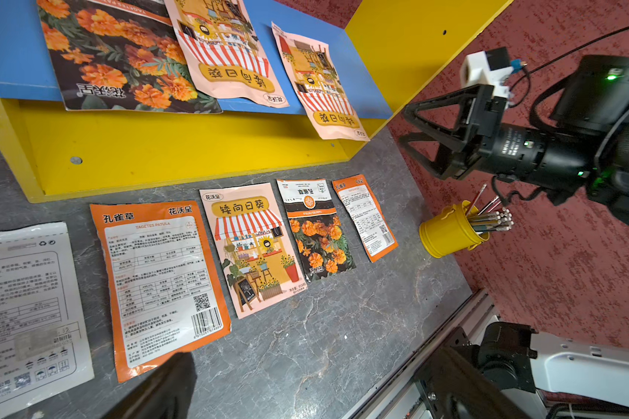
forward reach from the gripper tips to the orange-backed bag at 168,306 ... 14 centimeters
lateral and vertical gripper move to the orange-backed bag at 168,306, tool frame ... 16 centimeters left, 11 centimeters down
